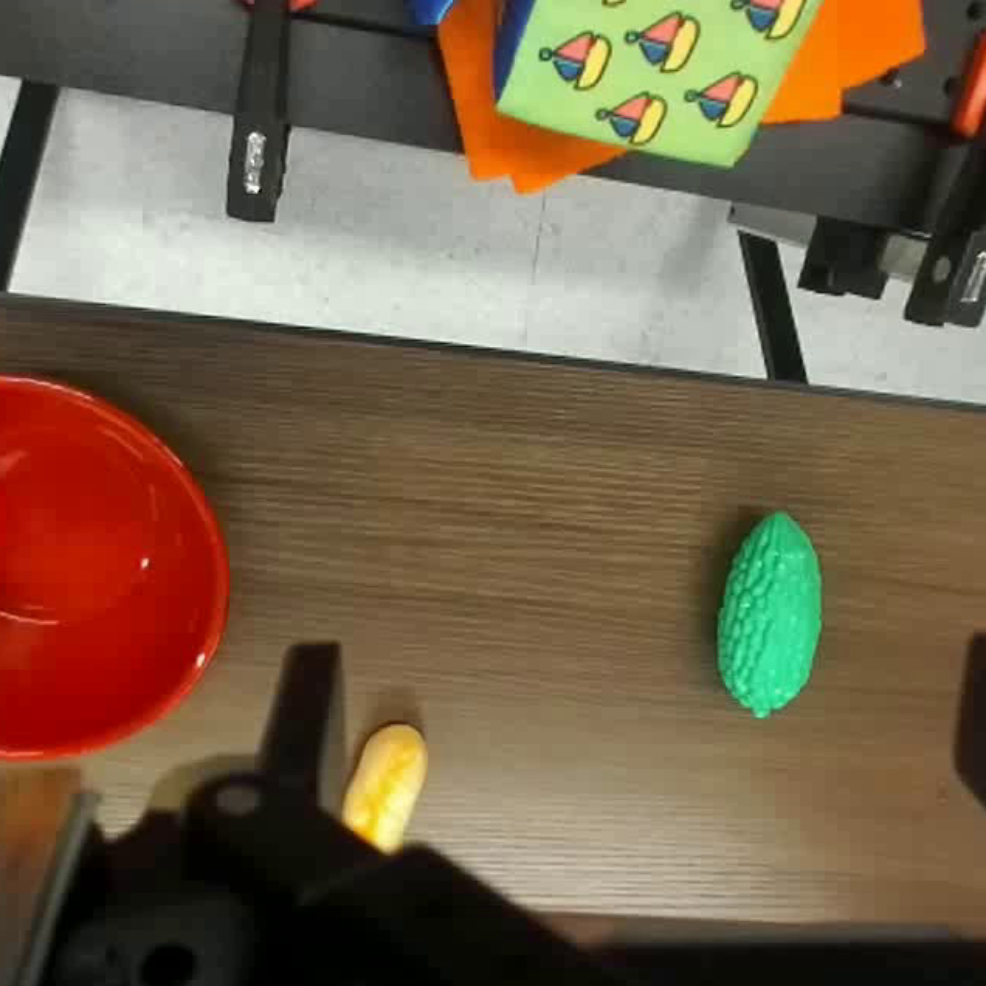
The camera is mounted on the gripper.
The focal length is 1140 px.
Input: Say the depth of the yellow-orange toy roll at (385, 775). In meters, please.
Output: approximately 0.522m
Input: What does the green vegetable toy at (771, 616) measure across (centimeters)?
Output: approximately 4.5cm
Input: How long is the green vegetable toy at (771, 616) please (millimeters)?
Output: approximately 94mm
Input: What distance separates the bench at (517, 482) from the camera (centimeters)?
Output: approximately 49.5cm
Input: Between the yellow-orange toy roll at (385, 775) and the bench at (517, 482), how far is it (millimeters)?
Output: approximately 148mm
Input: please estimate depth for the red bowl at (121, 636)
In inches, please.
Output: approximately 19.5in
